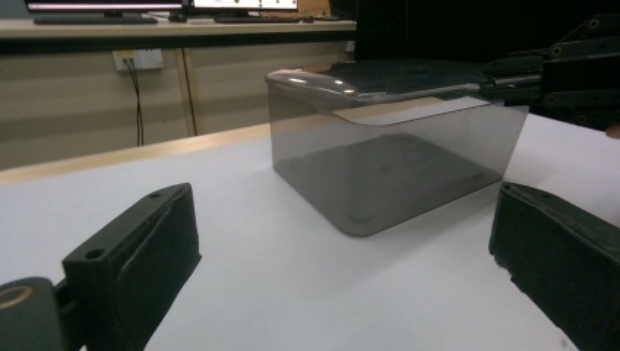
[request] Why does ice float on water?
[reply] Ice floats because it is less dense than liquid water.
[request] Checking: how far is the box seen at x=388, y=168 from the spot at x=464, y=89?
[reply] 3.5 inches
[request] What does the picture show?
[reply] It shows a see-through grey plastic box on a white table, seen between two black gripper jaws.
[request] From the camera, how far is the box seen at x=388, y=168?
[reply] 9.4 inches
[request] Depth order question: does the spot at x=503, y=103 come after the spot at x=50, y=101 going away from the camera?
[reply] no
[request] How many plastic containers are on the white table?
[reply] One
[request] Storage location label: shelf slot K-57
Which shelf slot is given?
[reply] K-57
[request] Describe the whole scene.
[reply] A clear, smoky grey plastic container sits on a white tabletop, with black gripper jaws in the foreground on both sides. Another black mechanical gripper reaches in at the right, by the container's top edge. Behind is a beige partition with a wall socket and cables, and the lower parts of monitors on a desk.
